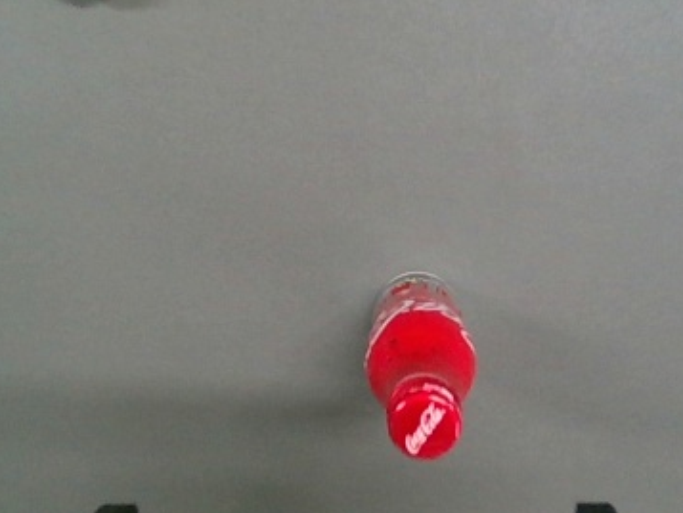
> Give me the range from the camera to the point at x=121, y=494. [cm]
Roughly 47.4 cm from the viewpoint.
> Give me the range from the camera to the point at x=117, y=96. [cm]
Roughly 44.0 cm from the viewpoint.
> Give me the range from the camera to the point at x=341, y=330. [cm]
Roughly 45.1 cm from the viewpoint.
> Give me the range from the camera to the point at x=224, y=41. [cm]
Roughly 43.2 cm from the viewpoint.
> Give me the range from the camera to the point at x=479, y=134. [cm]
Roughly 42.9 cm from the viewpoint.
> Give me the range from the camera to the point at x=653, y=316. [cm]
Roughly 43.7 cm from the viewpoint.
